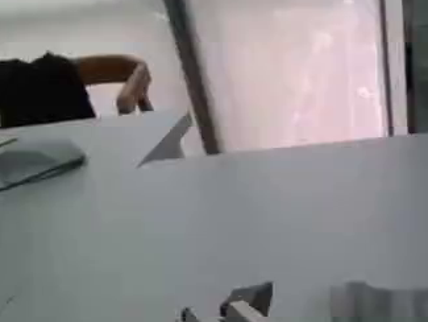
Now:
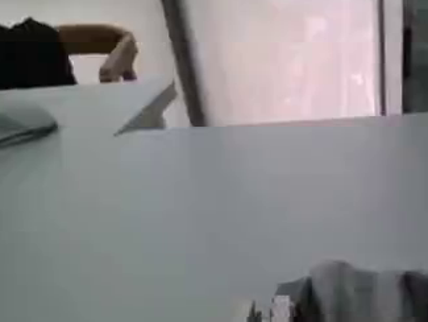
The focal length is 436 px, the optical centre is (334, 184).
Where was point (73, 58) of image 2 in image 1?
[89, 89]
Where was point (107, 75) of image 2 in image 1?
[123, 105]
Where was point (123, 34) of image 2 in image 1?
[136, 64]
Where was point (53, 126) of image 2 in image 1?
[81, 158]
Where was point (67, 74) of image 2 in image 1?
[87, 107]
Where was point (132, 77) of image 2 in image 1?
[148, 107]
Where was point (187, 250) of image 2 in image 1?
[213, 272]
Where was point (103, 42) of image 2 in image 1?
[118, 72]
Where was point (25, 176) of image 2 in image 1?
[60, 208]
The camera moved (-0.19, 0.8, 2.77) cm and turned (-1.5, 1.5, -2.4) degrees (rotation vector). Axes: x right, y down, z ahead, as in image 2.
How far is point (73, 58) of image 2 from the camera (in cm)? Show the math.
Same point in image 1: (89, 89)
Lens distortion: small
Without the rotation = (89, 89) rotated by (1.5, -1.5, 2.4) degrees = (77, 65)
Shift in y = 65 - 58 = 7 px, too small to triangulate
Depth ≈ 148.6 cm
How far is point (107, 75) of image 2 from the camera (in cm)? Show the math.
Same point in image 1: (123, 105)
Lens distortion: small
Without the rotation = (123, 105) rotated by (1.5, -1.5, 2.4) degrees = (111, 83)
Shift in y = 83 - 75 = 8 px, too small to triangulate
Depth ≈ 104.8 cm
